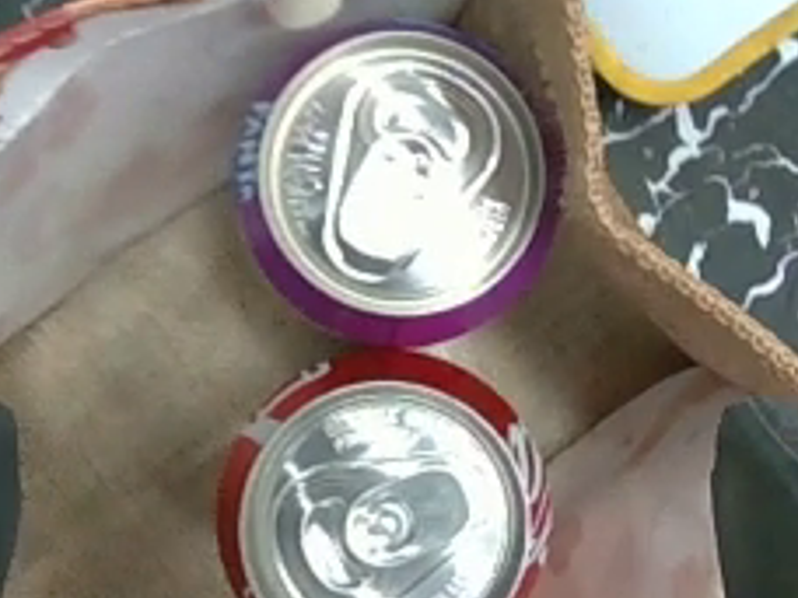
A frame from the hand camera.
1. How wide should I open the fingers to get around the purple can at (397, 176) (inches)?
2.4 inches, roughly.
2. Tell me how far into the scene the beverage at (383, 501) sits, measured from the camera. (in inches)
10.1 inches, roughly.
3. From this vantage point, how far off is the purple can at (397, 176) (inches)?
10.2 inches from the camera.
